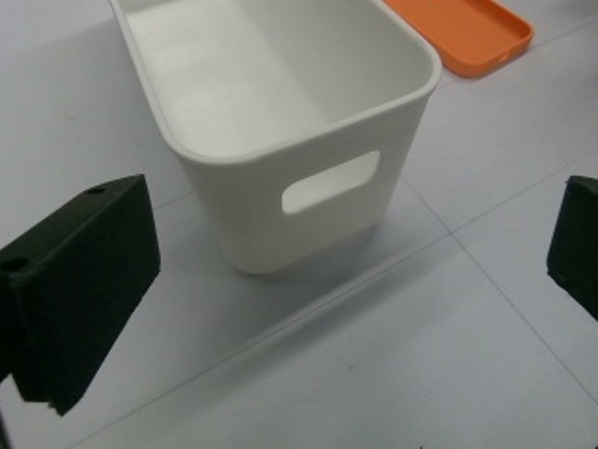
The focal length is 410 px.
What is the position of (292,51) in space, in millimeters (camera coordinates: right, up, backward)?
(-4, 110, -258)

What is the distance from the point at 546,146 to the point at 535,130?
14 millimetres

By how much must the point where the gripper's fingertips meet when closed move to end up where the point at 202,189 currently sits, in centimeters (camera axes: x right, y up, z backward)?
(-4.3, 0.7, -2.6)

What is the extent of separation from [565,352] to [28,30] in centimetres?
40.3

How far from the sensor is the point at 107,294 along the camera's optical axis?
7.6cm

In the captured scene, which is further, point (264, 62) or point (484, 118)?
point (264, 62)

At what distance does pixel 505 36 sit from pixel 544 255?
0.606 ft

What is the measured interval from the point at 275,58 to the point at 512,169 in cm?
17.0

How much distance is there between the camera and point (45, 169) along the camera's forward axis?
0.792ft

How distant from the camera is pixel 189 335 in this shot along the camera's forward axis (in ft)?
0.611

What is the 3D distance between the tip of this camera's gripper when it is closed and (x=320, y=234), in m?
0.078

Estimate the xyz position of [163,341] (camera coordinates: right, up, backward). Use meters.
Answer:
(-0.060, -0.052, -0.185)

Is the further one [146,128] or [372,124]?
[146,128]

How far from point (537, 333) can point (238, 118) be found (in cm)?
20.2

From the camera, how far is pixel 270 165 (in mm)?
123

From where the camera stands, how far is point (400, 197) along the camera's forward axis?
0.729ft

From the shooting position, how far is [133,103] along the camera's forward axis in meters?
0.269

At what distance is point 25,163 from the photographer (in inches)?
9.62

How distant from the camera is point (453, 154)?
0.777ft

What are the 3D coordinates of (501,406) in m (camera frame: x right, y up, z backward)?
(0.085, -0.077, -0.164)

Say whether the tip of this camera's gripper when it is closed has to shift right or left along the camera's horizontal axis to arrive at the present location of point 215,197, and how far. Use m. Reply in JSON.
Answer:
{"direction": "left", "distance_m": 0.039}

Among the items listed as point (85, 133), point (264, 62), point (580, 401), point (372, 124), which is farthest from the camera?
point (264, 62)

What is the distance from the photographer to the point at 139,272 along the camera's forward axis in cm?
8.7

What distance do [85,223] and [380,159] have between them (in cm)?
10.8

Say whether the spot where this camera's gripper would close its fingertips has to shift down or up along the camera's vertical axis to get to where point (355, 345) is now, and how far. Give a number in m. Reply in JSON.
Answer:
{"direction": "down", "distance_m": 0.059}

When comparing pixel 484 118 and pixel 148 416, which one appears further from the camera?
pixel 484 118

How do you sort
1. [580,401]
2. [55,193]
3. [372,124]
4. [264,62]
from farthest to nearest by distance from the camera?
[264,62], [55,193], [580,401], [372,124]
